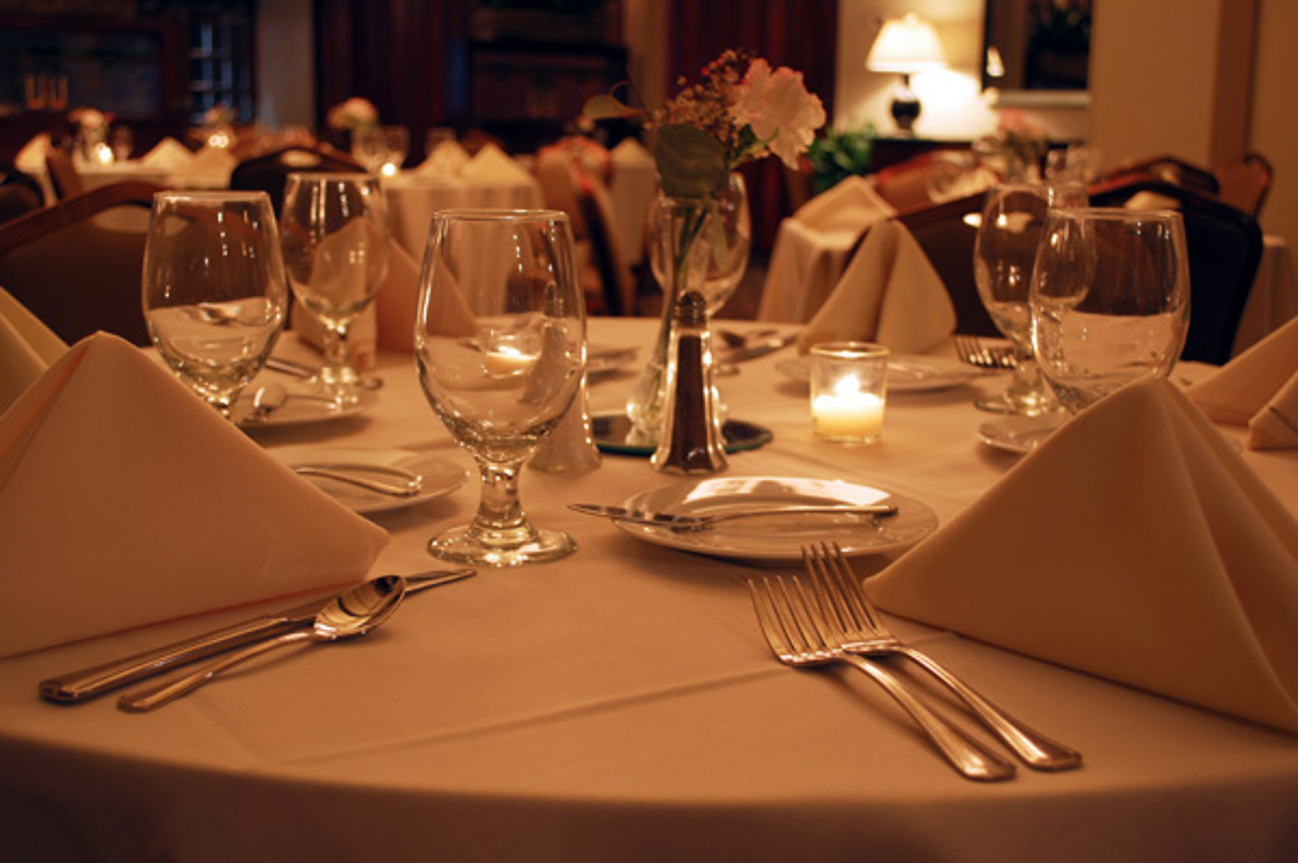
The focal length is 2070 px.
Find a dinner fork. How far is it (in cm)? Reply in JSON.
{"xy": [885, 643], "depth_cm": 86.4}
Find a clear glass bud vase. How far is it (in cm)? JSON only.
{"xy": [673, 280], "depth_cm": 131.0}
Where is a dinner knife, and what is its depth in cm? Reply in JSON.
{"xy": [206, 645], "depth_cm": 86.2}
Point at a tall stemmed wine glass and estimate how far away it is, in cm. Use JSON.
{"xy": [498, 362], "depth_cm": 96.7}
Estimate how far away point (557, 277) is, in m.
0.986
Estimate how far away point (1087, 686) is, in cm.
84.1
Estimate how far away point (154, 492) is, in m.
0.910
